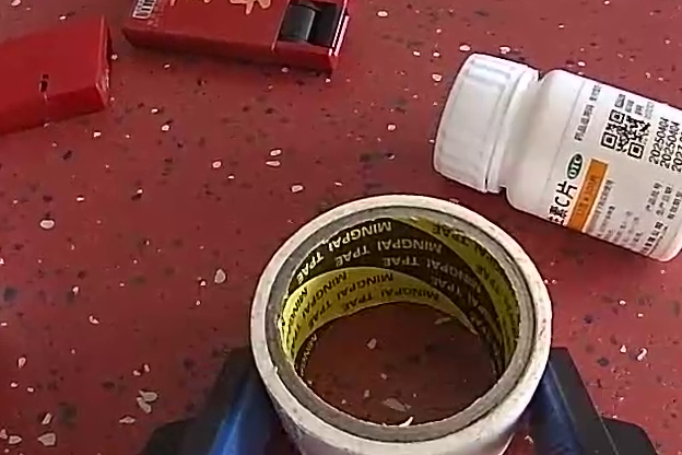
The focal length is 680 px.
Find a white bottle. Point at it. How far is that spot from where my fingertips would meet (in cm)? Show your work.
Where the fingertips would meet: pixel (405, 378), depth: about 12.9 cm
White bottle: pixel (590, 156), depth: about 12.9 cm
Forward = object depth - fingertip depth = 12.9 - 12.9 = 0.0 cm
Right of the fingertips: about 3.6 cm
Down from the fingertips: about -4.3 cm
Distance = sqrt(forward^2 + right^2 + down^2) = sqrt(0.0^2 + 3.6^2 + (-4.3)^2) = 5.6 cm
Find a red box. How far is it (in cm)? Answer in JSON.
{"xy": [244, 3], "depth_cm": 18.5}
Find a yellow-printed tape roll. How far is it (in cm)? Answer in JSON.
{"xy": [421, 251], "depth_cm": 12.3}
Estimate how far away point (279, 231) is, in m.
0.152
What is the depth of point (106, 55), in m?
0.178
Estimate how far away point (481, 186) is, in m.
0.144
